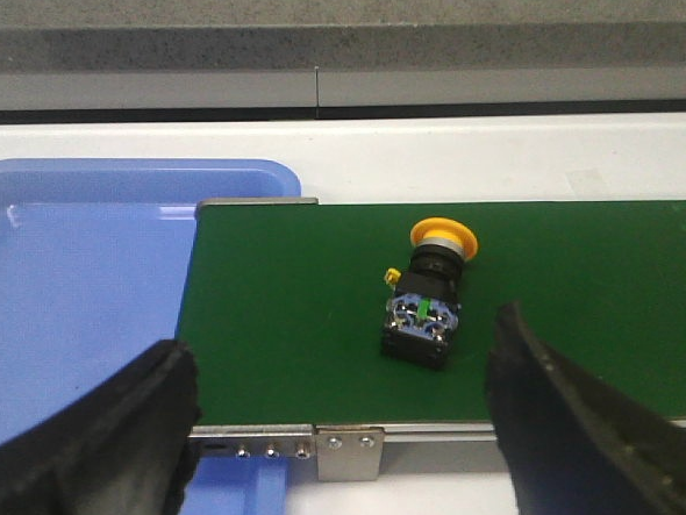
Depth comparison between pixel (48,167) and pixel (91,349): which is farther?
(A) pixel (48,167)
(B) pixel (91,349)
(A)
Depth comparison between pixel (4,374) and pixel (556,98): which is farther?
(A) pixel (556,98)
(B) pixel (4,374)
(A)
Depth comparison between pixel (587,410) and pixel (584,161): which is farther?
(A) pixel (587,410)
(B) pixel (584,161)
(B)
What's the camera depth reading for pixel (308,387)?
(A) 29.2 cm
(B) 41.3 cm
(A)
